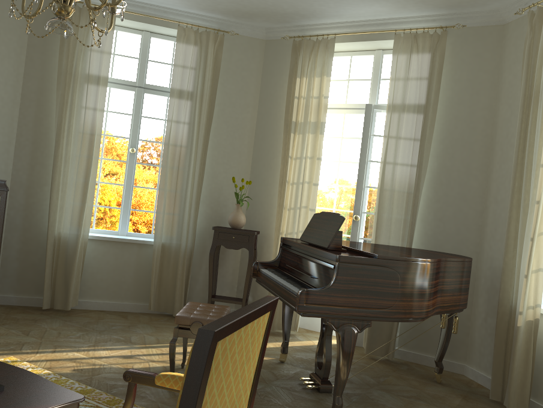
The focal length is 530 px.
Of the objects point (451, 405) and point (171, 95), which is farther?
point (171, 95)

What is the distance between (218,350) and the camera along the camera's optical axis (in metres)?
1.48

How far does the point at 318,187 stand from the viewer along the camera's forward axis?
597 centimetres

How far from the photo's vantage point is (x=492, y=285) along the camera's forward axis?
4.96 m

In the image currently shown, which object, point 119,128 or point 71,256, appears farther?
point 119,128

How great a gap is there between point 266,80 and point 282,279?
3154mm

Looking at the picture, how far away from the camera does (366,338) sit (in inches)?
215

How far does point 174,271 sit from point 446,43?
3.94 m

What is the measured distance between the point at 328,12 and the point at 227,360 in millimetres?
4968

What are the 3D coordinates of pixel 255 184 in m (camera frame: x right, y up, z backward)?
(-0.20, 0.25, -6.61)

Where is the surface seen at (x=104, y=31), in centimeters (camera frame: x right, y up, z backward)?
(-88, 90, -281)

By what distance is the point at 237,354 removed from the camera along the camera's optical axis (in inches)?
66.5

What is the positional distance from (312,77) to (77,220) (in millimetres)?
3085

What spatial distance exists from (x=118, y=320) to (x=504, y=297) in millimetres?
3935

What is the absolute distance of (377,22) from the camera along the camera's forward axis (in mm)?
5843

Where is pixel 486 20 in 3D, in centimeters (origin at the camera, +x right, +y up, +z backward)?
(215, 184, -528)

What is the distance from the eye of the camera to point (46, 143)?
6.09m

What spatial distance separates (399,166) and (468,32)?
153 centimetres

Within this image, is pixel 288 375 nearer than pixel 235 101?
Yes

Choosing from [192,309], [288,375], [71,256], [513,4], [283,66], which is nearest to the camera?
[192,309]

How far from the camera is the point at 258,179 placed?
6.59 metres

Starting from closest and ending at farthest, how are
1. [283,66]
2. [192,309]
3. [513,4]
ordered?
[192,309], [513,4], [283,66]

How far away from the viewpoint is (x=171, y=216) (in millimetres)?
6311
